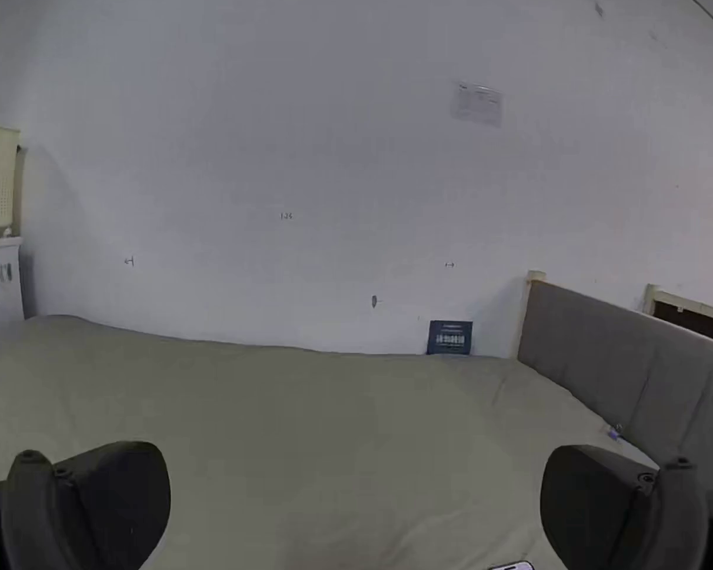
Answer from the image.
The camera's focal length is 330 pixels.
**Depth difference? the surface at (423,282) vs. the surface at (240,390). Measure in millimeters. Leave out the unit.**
408

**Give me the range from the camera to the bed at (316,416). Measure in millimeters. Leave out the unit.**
727

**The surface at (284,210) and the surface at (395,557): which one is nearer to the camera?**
surface at (395,557)

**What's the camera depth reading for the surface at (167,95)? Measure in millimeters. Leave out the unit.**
1017

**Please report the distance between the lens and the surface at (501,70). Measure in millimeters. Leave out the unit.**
1093

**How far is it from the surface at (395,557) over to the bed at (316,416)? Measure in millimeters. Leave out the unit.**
398

